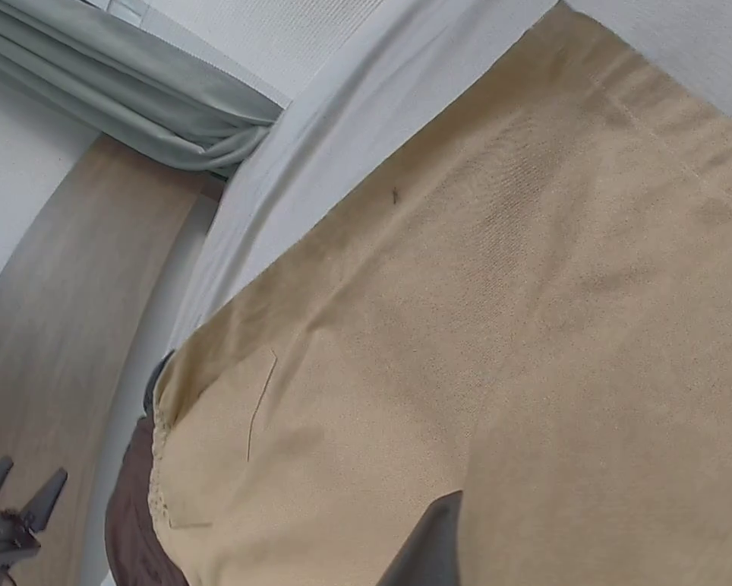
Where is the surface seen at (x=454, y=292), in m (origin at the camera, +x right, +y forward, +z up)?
(0.032, 0.143, 0.000)

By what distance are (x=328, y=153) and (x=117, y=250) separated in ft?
2.963

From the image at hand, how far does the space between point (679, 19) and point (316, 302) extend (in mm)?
232

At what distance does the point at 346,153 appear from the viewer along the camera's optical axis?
39.1cm

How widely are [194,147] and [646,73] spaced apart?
1303mm

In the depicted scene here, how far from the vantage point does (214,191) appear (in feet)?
4.417

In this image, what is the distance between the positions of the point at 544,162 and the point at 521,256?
4.1 centimetres

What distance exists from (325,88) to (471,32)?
53.3 cm

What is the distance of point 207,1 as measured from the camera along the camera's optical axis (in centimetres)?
101.3

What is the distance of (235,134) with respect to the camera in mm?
1217

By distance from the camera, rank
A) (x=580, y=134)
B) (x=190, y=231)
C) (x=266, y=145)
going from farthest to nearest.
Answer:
1. (x=190, y=231)
2. (x=266, y=145)
3. (x=580, y=134)

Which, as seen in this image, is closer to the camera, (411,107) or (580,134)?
(580,134)

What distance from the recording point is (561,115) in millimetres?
137

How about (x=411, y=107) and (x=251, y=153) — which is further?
(x=251, y=153)

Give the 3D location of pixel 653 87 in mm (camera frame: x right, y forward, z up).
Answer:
(99, 107, 77)

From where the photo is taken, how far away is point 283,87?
48.15 inches

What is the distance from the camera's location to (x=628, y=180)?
10.4cm

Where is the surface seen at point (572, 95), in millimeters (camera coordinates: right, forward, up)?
(81, 136, 83)

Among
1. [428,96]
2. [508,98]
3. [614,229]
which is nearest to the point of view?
[614,229]

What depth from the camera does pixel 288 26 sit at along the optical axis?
105.7 cm

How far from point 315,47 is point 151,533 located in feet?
4.010

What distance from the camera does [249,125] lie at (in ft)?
4.000

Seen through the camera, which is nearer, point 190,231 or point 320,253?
point 320,253
